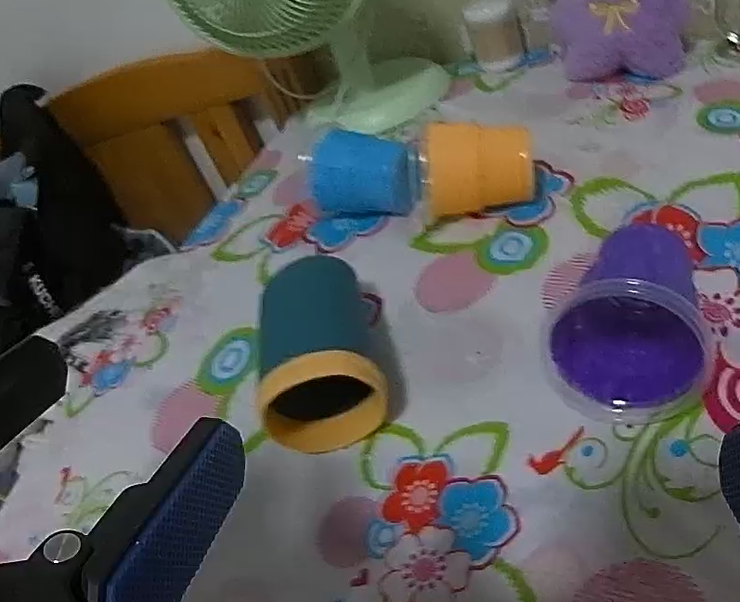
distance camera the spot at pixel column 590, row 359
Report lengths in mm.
I'd estimate 254 mm.
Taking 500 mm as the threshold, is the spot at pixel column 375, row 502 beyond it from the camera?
no
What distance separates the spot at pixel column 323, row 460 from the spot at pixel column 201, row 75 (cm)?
approx 65.1 cm
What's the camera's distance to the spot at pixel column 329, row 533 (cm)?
Somewhere near 26.2 cm.
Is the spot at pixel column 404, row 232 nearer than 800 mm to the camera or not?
yes
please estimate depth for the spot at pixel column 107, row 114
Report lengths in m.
Roughly 0.889 m.
